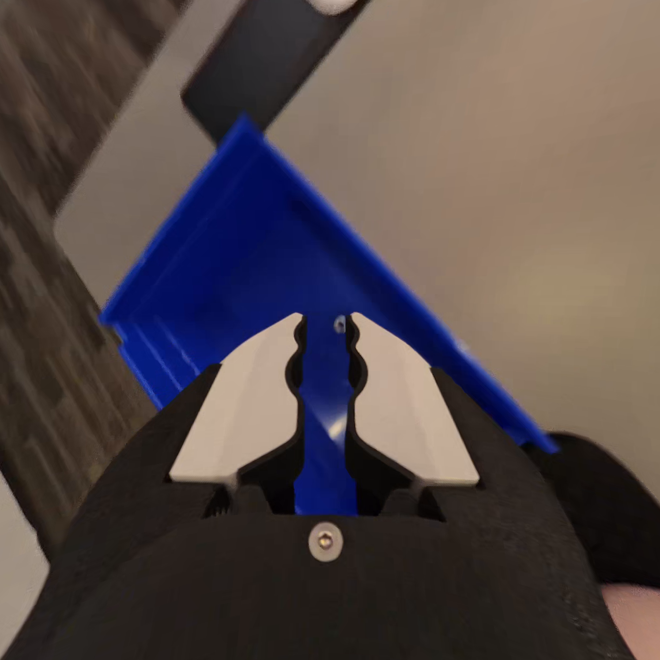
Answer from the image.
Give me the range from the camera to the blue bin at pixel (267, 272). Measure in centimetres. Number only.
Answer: 31.6
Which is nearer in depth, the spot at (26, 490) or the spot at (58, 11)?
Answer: spot at (58, 11)
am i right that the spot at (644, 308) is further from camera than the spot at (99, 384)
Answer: No
